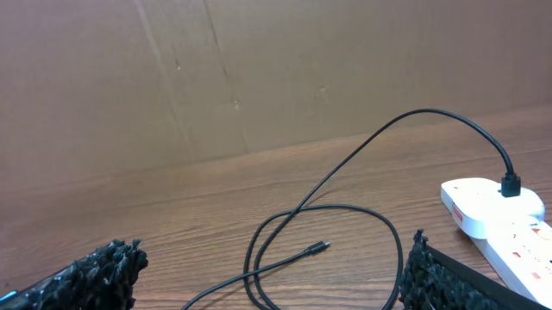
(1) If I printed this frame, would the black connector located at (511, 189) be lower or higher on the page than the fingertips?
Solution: higher
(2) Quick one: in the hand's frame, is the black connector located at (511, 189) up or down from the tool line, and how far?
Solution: 2.7 in down
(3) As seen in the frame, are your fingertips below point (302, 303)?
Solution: no
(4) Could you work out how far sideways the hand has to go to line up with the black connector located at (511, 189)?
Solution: 8.7 in right
